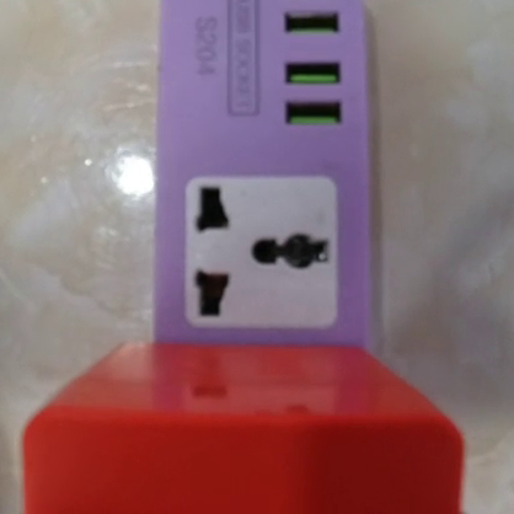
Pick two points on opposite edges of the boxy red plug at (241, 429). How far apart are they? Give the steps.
Real size ≈ 5.5 cm
Edge pixels: (28, 429), (455, 429)
Size in the image = 455 - 28 = 427 px
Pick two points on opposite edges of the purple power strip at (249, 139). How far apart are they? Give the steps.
Real size ≈ 4.7 cm
Edge pixels: (159, 139), (367, 139)
Size in the image = 367 - 159 = 208 px
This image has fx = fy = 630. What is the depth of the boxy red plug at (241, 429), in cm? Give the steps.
Depth = focal length * real size / size in the image = 630 * 5.5 / 427 = 8.1 cm
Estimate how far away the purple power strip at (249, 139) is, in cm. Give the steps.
Depth = focal length * real size / size in the image = 630 * 4.7 / 208 = 14.2 cm
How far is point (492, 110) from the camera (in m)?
0.168
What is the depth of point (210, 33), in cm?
14.4
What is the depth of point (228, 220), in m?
0.140
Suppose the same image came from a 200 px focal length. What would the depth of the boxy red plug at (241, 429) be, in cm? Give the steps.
Depth = focal length * real size / size in the image = 200 * 5.5 / 427 = 2.6 cm
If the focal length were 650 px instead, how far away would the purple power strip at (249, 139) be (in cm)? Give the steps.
Depth = focal length * real size / size in the image = 650 * 4.7 / 208 = 14.7 cm
